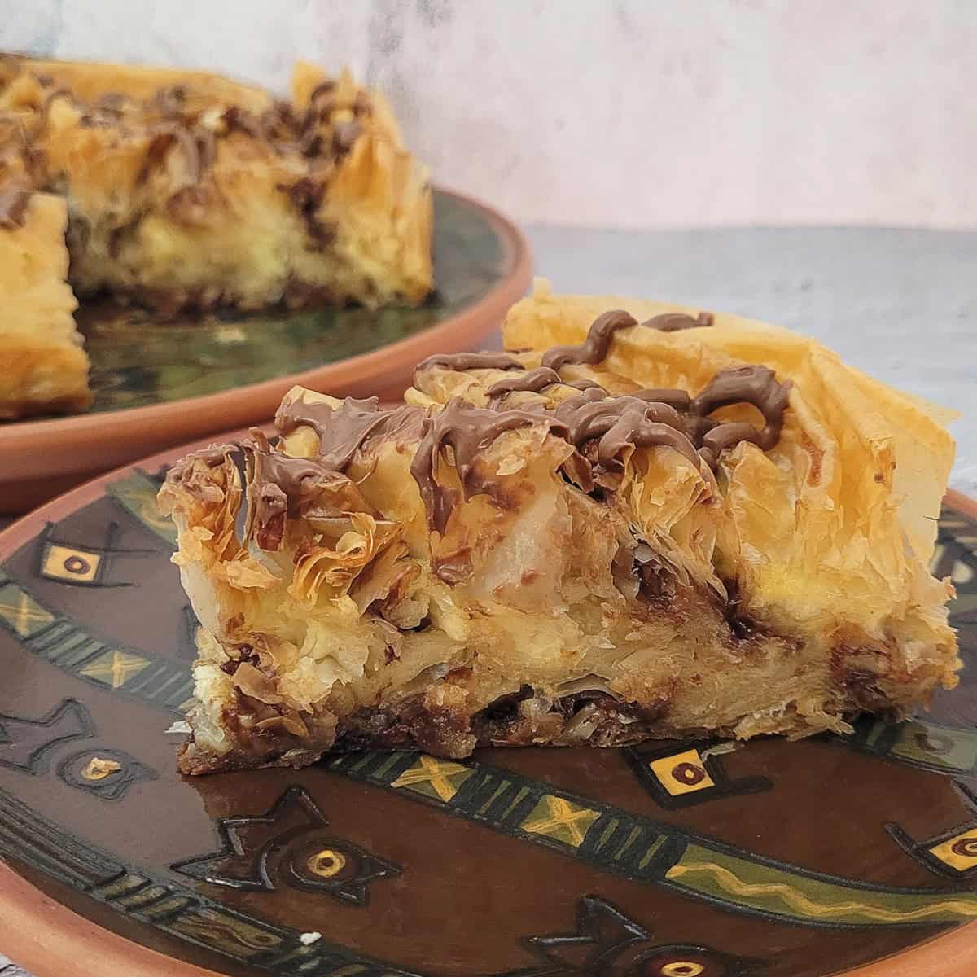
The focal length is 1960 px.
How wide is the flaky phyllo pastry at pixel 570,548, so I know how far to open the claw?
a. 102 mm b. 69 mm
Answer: b
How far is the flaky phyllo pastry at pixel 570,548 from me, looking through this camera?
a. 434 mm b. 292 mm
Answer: b
